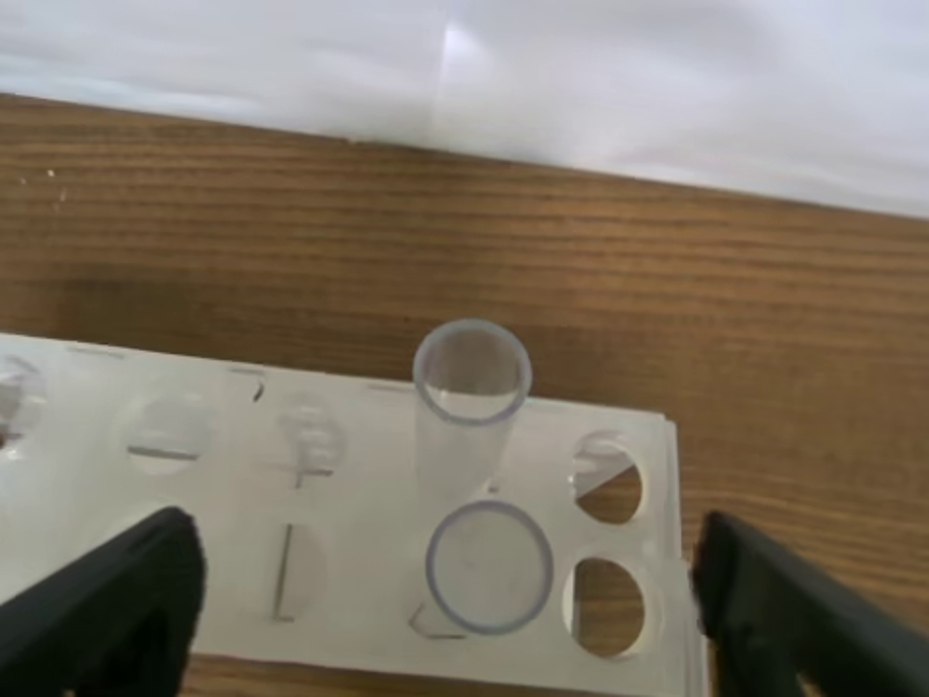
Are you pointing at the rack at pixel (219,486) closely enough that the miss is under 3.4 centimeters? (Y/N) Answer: N
